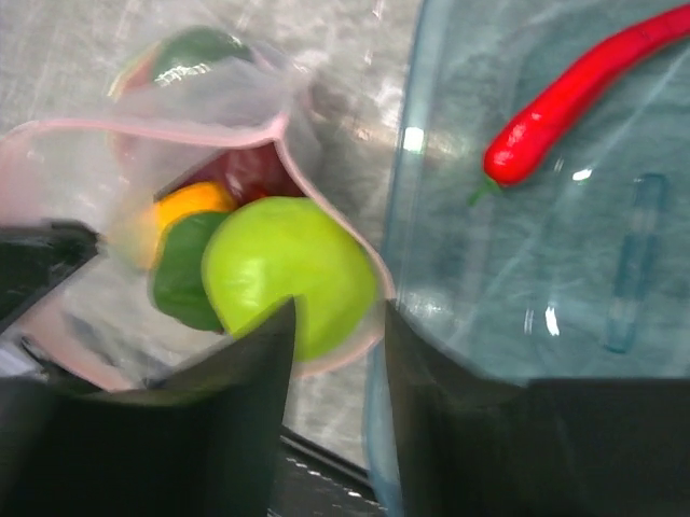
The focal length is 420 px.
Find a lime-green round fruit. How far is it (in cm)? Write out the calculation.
Location: (278, 248)
Edges: (226, 220), (344, 338)
Apparent size = √((344 − 226)² + (338 − 220)²) = 167 px
Actual size ≈ 7.5 cm
Distance = focal length × actual size ÷ apparent size = 420 × 7.5 ÷ 167 = 18.9 cm
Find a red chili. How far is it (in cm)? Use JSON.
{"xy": [525, 140], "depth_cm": 23.8}
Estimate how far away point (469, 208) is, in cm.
28.6
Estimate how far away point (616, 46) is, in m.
0.219
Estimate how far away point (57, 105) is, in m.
0.467
